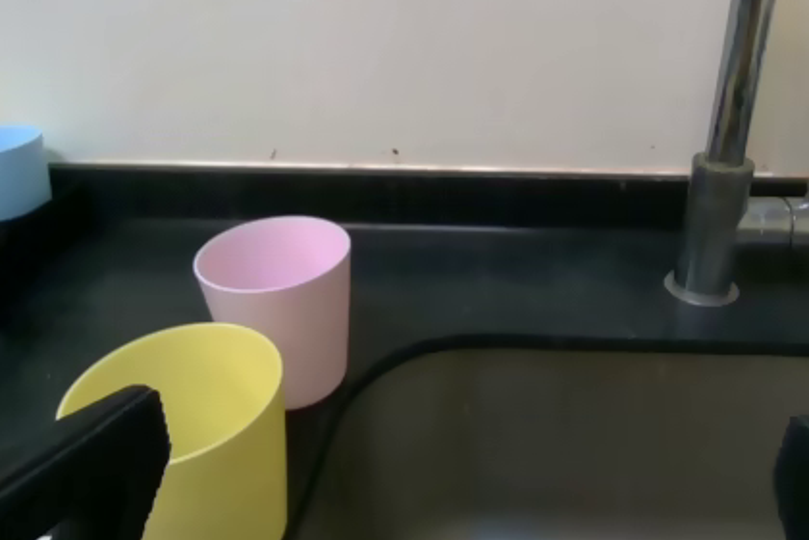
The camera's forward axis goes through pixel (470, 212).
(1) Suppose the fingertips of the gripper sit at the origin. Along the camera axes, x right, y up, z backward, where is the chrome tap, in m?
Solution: (0.159, 0.105, -0.275)
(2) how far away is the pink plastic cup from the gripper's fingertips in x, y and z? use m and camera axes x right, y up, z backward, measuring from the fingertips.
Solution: (-0.090, -0.007, -0.191)
